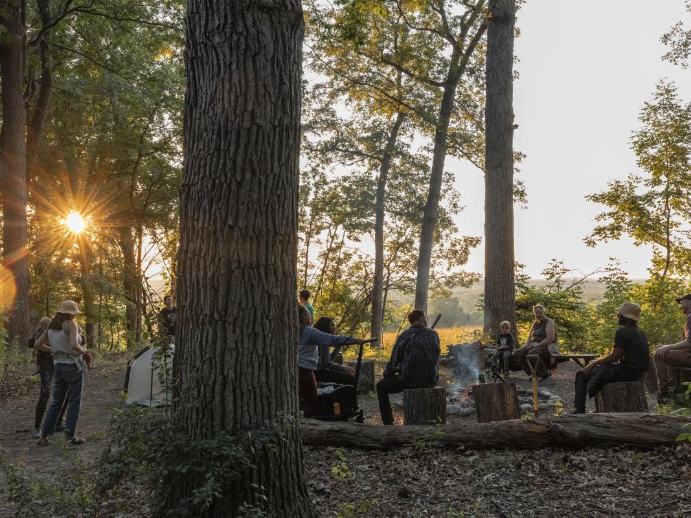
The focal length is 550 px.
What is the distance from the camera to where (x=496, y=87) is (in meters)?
12.7

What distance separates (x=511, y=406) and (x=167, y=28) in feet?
47.4

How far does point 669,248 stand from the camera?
20684 millimetres

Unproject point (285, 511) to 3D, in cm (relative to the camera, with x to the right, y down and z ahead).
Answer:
(-38, 160, 348)

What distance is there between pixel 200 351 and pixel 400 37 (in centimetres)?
1765

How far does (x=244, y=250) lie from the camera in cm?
343

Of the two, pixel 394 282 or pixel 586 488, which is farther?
pixel 394 282

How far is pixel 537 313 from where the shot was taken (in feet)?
35.1

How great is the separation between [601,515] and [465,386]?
7088 mm

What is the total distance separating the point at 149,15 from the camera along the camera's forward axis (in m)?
15.6

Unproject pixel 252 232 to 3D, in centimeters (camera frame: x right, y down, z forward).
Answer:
(-58, -16, 345)

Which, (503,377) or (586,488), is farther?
(503,377)

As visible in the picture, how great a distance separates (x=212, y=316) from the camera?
11.2 ft

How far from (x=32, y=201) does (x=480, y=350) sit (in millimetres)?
17076

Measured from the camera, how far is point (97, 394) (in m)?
11.6

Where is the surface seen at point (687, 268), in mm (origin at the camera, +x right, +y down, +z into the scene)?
(12864, 354, 20697)

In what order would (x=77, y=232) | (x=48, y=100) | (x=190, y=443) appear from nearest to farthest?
(x=190, y=443)
(x=48, y=100)
(x=77, y=232)

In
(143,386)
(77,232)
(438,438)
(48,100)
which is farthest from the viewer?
(77,232)

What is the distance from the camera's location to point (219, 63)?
3544mm

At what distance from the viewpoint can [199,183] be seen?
3520mm

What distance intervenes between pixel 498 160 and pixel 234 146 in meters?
10.2

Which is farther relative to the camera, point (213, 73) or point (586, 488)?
point (586, 488)

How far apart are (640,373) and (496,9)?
9383 millimetres
